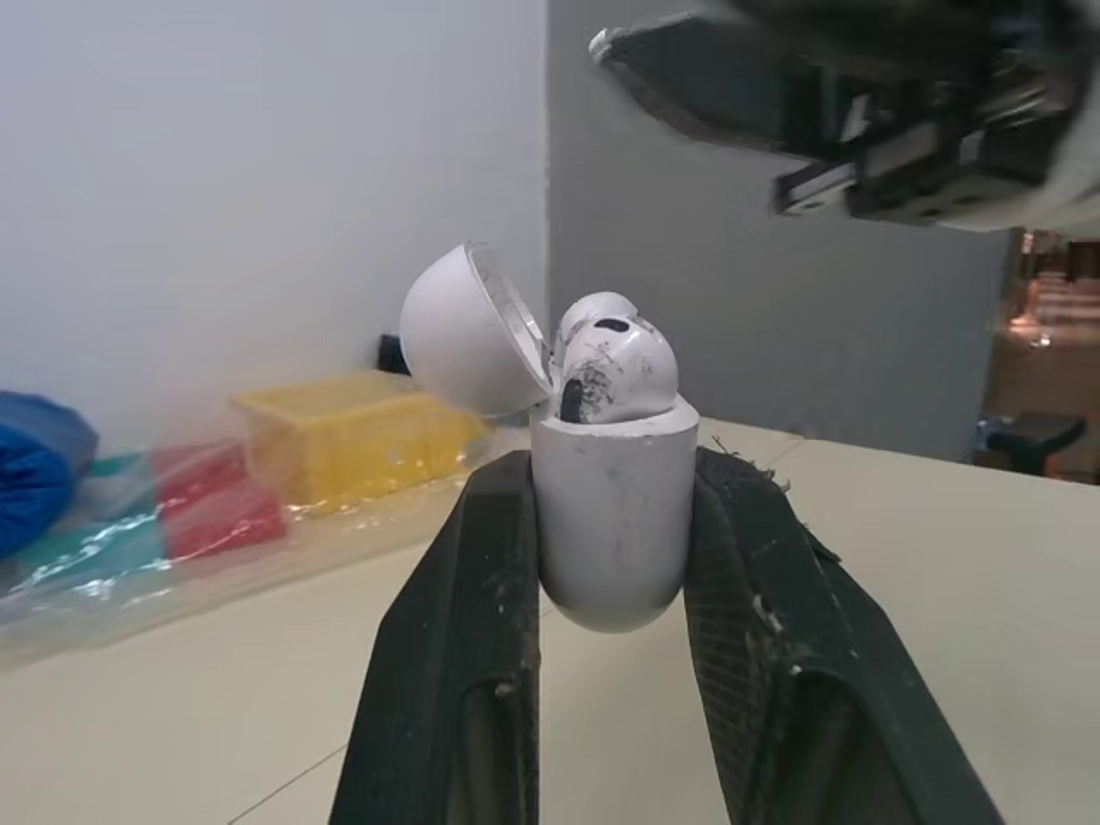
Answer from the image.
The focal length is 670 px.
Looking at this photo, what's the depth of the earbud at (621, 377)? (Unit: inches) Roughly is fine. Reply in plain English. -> Somewhere near 3 inches.
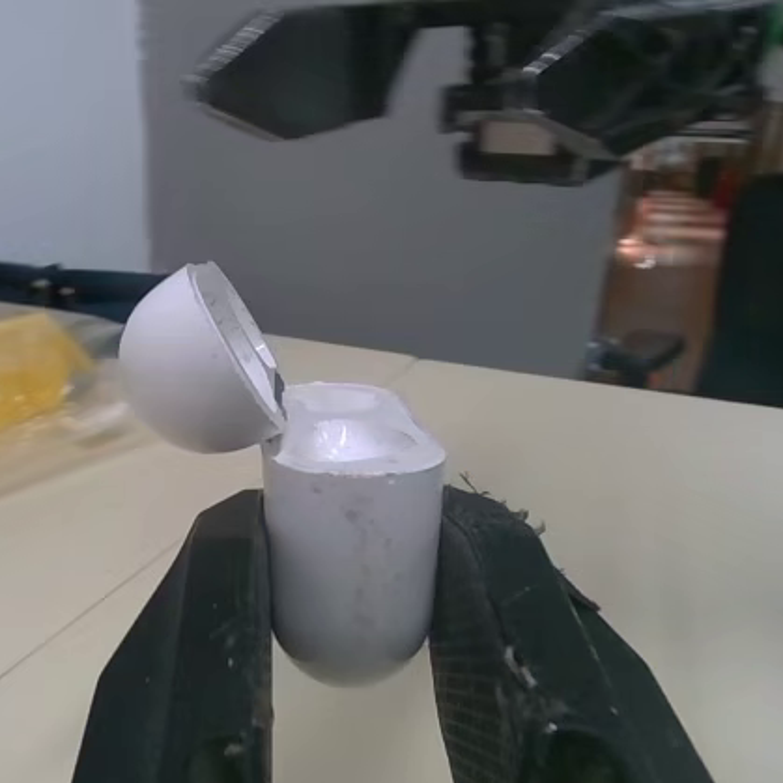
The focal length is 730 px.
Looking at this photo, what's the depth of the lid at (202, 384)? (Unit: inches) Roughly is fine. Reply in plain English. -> Somewhere near 3 inches.
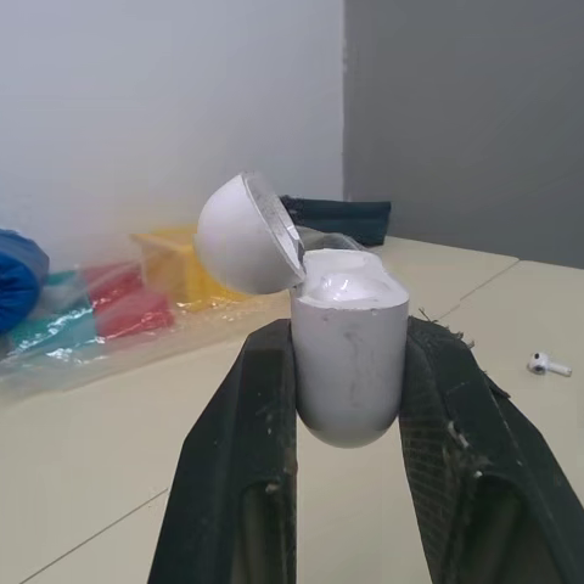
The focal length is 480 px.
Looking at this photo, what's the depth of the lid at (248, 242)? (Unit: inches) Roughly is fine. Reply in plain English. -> Somewhere near 3 inches.
